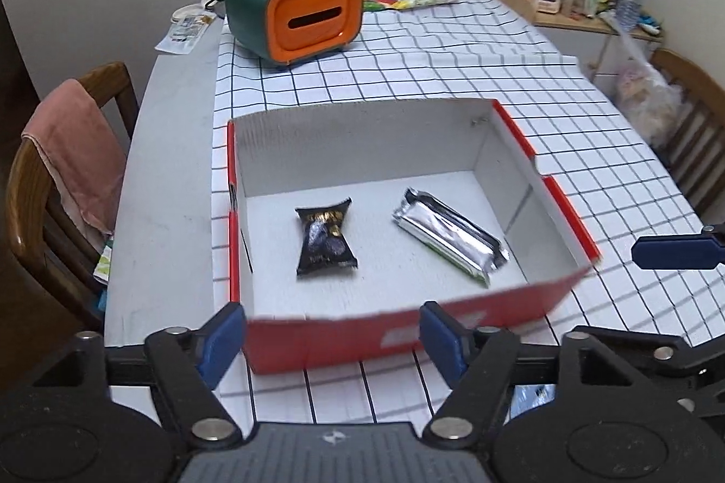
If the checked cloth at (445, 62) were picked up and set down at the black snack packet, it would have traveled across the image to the left.
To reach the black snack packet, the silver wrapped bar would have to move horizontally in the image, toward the left.
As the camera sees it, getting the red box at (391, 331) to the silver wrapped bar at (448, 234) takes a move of 75 millimetres to the right, 61 millimetres up and 119 millimetres forward.
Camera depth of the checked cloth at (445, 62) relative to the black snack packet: farther.
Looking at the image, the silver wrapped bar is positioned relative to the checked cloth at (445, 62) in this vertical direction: down.
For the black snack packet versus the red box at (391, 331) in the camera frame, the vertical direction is up.
